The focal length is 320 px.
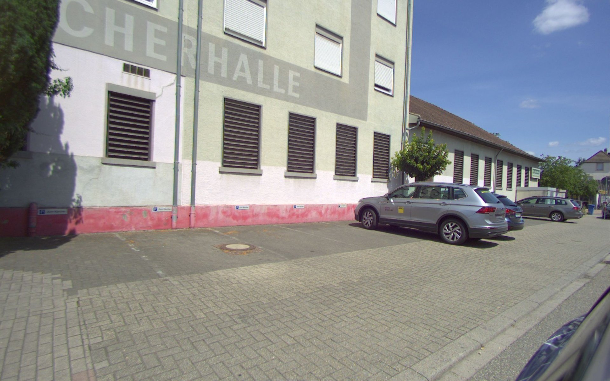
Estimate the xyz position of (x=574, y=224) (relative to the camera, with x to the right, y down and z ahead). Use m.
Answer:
(14.48, 1.93, 16.66)

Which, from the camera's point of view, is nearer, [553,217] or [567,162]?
[553,217]

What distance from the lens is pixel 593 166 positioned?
65.4 m

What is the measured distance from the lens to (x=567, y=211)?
19490mm

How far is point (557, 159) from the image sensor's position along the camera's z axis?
37255 millimetres

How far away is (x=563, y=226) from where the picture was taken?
16.0m

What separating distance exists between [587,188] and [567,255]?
44.2 metres

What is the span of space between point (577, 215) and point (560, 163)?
23.1 meters

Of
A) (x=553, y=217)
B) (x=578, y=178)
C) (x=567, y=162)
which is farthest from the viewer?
(x=567, y=162)

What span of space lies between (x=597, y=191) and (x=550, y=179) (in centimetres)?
917

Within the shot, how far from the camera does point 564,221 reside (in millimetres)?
19260

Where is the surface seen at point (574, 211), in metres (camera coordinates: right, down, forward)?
(16.17, 1.39, 18.66)

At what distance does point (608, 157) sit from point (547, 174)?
137ft

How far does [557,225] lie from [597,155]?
69.4m

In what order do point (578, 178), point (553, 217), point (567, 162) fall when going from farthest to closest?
point (567, 162) > point (578, 178) > point (553, 217)

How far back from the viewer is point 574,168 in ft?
117

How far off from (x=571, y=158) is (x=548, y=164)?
2348 mm

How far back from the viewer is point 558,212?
779 inches

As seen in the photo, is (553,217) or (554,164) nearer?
(553,217)

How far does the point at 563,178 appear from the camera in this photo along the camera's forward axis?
36425mm

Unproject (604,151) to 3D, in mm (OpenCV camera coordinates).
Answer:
(62397, -7058, 64782)

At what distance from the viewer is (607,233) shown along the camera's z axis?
13.2m
